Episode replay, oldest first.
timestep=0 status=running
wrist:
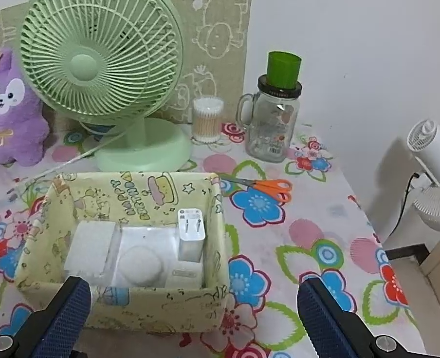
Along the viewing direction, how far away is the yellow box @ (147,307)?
23.6 centimeters
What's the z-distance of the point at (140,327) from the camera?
27.3 centimeters
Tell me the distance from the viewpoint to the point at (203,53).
52.8 centimeters
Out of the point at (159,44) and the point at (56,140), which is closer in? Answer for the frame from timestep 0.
The point at (159,44)
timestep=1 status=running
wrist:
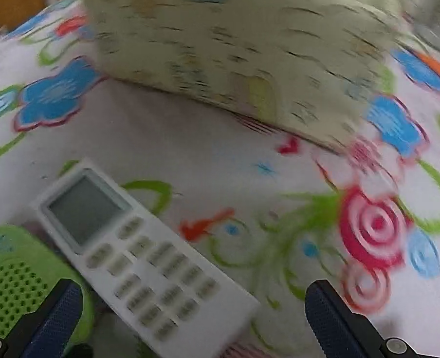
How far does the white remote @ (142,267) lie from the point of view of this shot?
12.0 centimeters
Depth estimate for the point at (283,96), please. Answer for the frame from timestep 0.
44.4 centimeters
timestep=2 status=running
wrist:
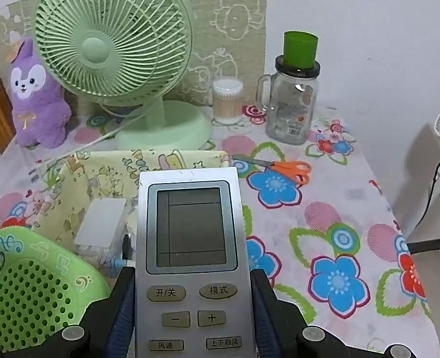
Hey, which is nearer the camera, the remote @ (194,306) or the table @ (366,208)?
The remote
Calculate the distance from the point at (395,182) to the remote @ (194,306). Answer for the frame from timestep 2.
89.7 centimeters
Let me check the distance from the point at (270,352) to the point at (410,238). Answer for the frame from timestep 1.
10.6 centimeters
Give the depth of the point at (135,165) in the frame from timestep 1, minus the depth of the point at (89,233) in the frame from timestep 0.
-16.1 centimeters
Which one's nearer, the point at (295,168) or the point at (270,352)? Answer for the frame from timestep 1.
The point at (270,352)
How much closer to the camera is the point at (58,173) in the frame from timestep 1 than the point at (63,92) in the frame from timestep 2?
33.4 centimeters
